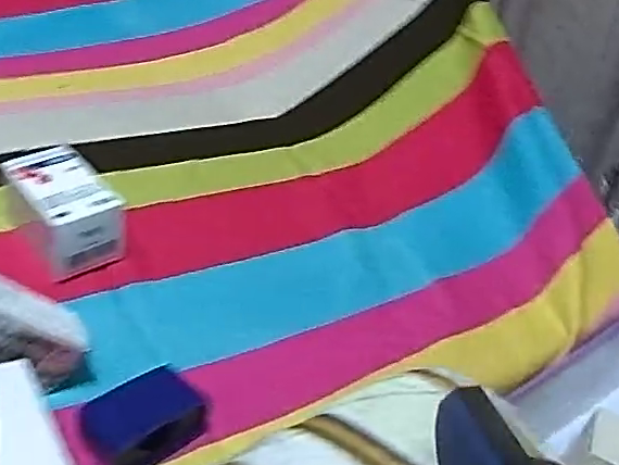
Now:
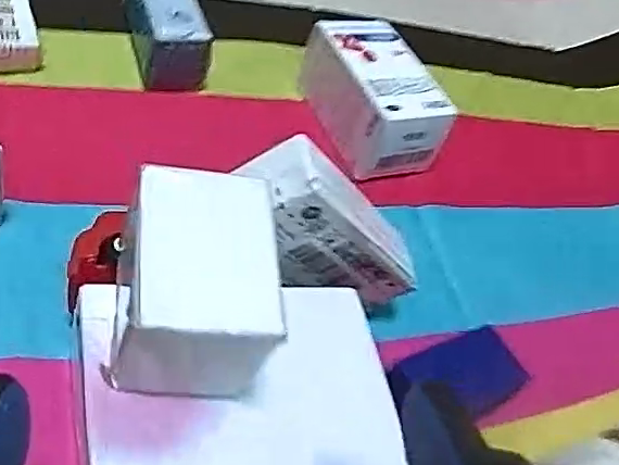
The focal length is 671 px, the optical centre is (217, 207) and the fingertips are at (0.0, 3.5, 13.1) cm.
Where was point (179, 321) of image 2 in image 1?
out of view
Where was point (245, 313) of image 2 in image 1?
out of view
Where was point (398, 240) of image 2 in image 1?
[67, 316]
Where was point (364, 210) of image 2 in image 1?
[20, 297]
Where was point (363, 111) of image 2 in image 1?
[43, 224]
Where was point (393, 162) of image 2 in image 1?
[83, 259]
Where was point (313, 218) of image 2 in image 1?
out of view
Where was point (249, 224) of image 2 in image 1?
out of view
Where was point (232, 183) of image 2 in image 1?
out of view
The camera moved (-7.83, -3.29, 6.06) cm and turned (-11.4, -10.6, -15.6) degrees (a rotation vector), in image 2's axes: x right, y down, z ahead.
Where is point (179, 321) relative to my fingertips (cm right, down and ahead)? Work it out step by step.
Same point in image 1: out of view, so can't triangulate
Depth ≈ 13.8 cm
Right of the camera = (x - centre x) · depth / focal length = (179 - 217) · 13.8 / 671 = -0.8 cm
Down from the camera = (y - centre y) · depth / focal length = (321 - 207) · 13.8 / 671 = 2.3 cm
Offset = (right, down, depth) - fingertips = (-0.8, 2.3, 13.8) - (0.0, 3.5, 13.1) = (-0.8, -1.2, 0.7) cm
Between the fingers? maybe
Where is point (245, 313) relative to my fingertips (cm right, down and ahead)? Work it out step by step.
Same point in image 1: out of view, so can't triangulate
Depth ≈ 14.2 cm
Right of the camera = (x - centre x) · depth / focal length = (245 - 217) · 14.2 / 671 = 0.6 cm
Down from the camera = (y - centre y) · depth / focal length = (313 - 207) · 14.2 / 671 = 2.2 cm
Offset = (right, down, depth) - fingertips = (0.6, 2.2, 14.2) - (0.0, 3.5, 13.1) = (0.6, -1.3, 1.1) cm
Between the fingers? maybe
